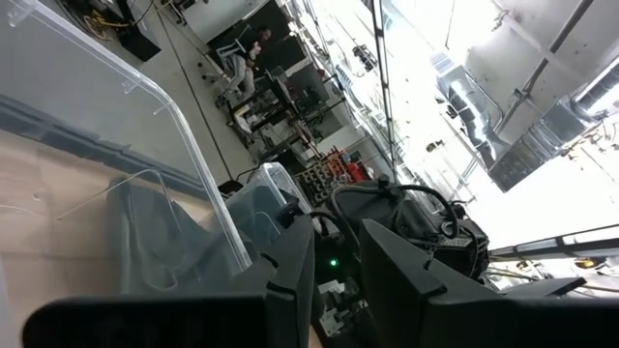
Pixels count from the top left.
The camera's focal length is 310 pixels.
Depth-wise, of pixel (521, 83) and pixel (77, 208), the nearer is pixel (77, 208).
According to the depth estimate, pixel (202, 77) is 12 ft from the camera.
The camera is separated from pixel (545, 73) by 8 ft.
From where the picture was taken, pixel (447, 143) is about 13 ft away.
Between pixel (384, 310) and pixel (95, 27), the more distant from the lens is pixel (95, 27).
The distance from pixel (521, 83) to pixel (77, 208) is 11 ft.
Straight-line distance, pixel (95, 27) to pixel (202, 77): 4 ft.
